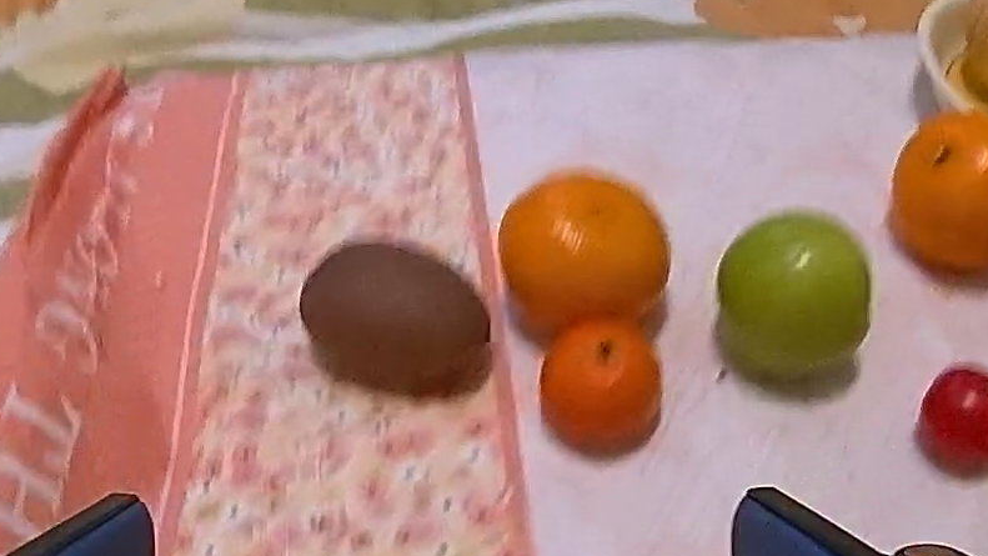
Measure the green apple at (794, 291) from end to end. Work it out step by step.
Actual size: about 5.3 cm
Endpoints: (790, 212), (799, 376)
Size in the image = sqrt((799 - 790)^2 + (376 - 212)^2) = 164 px
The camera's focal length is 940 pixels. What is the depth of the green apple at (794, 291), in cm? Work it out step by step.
Depth = focal length * actual size / size in the image = 940 * 5.3 / 164 = 30.4 cm
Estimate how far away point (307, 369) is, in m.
0.319
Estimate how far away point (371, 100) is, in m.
0.434
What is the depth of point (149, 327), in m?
0.336
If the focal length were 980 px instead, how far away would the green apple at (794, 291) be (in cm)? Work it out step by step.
Depth = focal length * actual size / size in the image = 980 * 5.3 / 164 = 31.7 cm
